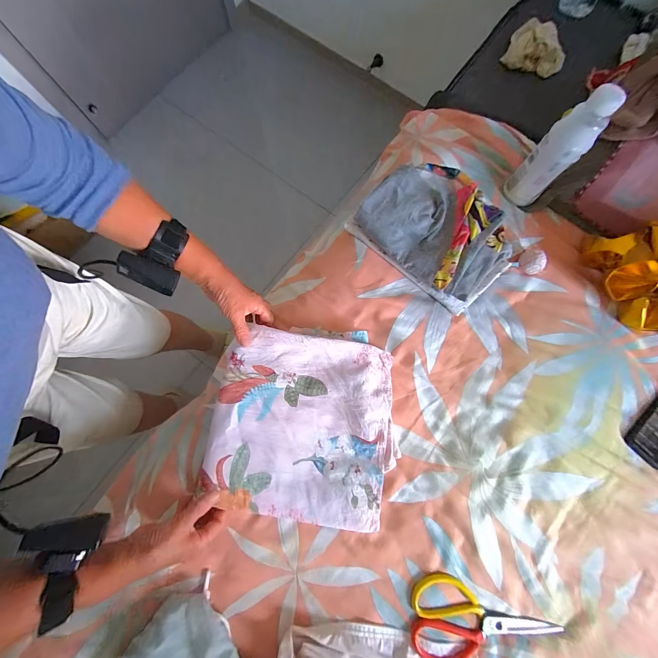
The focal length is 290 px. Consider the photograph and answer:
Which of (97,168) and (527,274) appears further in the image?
(527,274)

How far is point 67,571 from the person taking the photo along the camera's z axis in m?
0.307

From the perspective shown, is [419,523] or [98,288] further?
[98,288]

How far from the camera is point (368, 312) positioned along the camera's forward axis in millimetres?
509

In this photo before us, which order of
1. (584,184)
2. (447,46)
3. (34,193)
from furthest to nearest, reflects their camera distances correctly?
(447,46), (584,184), (34,193)

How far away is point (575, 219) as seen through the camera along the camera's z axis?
51.7 cm

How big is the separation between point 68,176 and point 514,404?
66.2 centimetres

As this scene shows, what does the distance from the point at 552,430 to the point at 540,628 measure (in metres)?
0.289

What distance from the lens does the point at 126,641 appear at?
16.45 inches

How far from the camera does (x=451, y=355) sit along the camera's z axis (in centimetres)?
50.0

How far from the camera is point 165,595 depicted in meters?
0.431

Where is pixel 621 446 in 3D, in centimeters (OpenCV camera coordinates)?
(47.8, 19.3, 47.3)

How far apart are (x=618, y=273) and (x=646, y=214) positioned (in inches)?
3.89

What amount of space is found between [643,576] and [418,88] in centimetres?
149.4

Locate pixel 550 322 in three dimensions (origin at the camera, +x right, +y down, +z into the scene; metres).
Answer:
(0.389, -0.012, 0.506)

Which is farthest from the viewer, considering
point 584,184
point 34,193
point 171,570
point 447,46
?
point 447,46

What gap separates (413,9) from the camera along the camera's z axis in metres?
0.909

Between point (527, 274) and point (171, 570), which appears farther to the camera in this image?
point (527, 274)

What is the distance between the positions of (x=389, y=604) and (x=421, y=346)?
0.396 meters

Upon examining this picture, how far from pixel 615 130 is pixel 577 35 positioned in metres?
0.450

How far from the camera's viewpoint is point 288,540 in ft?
1.486

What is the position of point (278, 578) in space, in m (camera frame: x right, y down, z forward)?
(-0.078, 0.383, 0.444)

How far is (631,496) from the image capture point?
1.491 ft
